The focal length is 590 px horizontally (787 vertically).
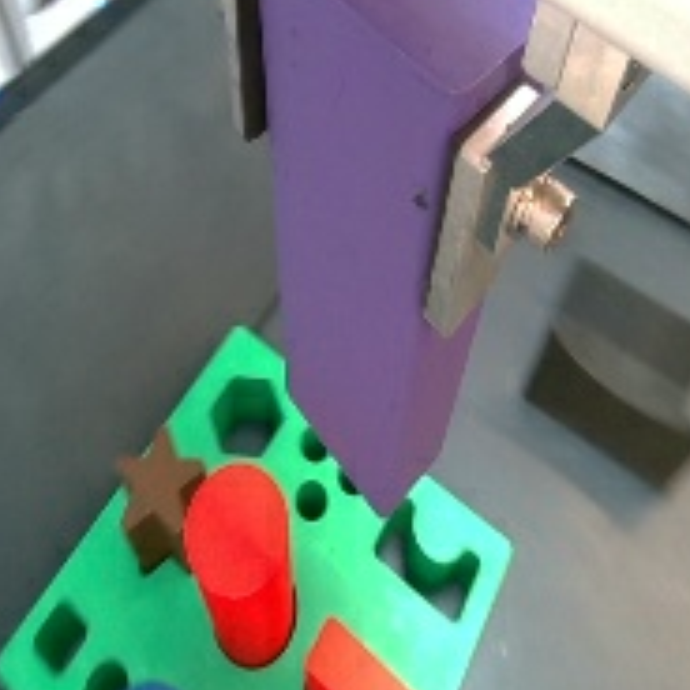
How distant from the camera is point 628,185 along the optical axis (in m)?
0.591

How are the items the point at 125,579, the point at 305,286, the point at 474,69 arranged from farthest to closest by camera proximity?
the point at 125,579
the point at 305,286
the point at 474,69

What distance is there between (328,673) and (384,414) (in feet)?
0.482

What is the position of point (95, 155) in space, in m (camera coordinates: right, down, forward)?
(-0.179, -0.102, 0.409)

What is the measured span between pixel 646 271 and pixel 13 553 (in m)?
0.554

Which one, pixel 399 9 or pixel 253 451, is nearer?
pixel 399 9

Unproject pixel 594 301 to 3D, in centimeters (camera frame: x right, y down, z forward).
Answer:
(21.4, -2.8, 51.3)

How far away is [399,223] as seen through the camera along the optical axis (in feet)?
0.489

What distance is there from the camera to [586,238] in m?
0.573

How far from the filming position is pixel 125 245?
16.70 inches

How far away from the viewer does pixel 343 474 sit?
1.366 ft

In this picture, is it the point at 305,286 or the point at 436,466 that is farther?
the point at 436,466

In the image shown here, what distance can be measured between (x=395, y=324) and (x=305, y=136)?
0.048m

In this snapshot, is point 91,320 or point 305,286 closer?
point 305,286

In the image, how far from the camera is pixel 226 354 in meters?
0.437

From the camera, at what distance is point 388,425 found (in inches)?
8.01

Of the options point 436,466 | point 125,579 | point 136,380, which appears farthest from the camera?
point 436,466

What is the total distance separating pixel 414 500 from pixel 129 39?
0.326 meters

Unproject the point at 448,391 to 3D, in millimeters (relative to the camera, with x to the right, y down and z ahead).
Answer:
(37, 13, 216)

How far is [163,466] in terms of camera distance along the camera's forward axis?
1.126 ft

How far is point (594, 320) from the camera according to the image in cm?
51.5

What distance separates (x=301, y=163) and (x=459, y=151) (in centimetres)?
5.5

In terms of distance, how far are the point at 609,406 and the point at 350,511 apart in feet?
0.669
